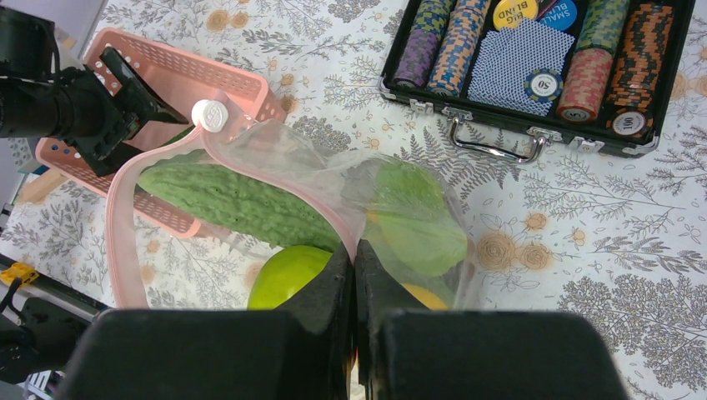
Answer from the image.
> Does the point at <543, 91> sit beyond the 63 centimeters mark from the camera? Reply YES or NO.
NO
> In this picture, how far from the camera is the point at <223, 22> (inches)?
About 22.2 inches from the camera.
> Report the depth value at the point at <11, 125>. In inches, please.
About 13.2 inches.
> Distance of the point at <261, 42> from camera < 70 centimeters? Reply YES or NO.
YES
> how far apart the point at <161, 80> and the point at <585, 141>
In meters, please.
Roughly 0.594 meters.
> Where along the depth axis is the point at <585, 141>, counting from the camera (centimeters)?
The depth is 36.8 centimeters.
